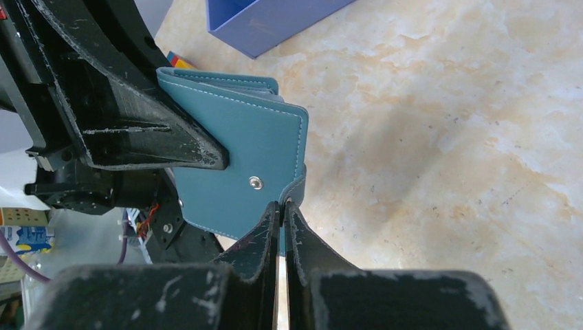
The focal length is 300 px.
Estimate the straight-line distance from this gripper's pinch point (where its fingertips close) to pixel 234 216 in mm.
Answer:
51

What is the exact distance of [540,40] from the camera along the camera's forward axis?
215 millimetres

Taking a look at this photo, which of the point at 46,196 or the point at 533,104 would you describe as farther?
the point at 46,196

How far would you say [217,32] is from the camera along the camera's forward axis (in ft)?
1.083

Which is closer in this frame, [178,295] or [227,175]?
[178,295]

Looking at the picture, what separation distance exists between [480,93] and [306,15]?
19.4cm

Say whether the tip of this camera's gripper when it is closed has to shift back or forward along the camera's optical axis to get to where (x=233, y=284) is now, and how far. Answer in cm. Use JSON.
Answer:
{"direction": "back", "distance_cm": 11.3}

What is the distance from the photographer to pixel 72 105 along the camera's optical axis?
0.153m

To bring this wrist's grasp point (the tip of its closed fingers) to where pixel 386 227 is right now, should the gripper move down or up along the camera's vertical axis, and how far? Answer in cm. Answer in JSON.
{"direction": "down", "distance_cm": 3.2}

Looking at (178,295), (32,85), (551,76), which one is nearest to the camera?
(178,295)

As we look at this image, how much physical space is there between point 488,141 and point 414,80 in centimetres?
8.2

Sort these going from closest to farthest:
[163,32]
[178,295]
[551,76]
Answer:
[178,295] → [551,76] → [163,32]

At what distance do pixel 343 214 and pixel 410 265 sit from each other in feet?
0.237

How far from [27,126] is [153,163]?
6.6 centimetres

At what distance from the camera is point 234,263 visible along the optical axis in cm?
7.5

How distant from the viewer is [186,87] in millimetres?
151

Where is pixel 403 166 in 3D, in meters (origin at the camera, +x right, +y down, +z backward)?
(0.097, -0.001, -0.257)

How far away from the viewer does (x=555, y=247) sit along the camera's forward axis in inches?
7.57

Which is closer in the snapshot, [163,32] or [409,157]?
[409,157]

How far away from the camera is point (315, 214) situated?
300 mm

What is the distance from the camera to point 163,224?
43.1 cm

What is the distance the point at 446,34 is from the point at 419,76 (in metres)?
0.041

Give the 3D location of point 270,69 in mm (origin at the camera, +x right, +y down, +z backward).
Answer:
(-26, -121, -371)

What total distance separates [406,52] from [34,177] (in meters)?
0.421

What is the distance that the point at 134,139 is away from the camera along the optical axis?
0.172m

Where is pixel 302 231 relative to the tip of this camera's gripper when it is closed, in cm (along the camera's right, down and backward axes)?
(0.8, 0.2, 4.5)

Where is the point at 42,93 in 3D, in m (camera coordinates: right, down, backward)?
(-0.132, -0.039, -0.156)
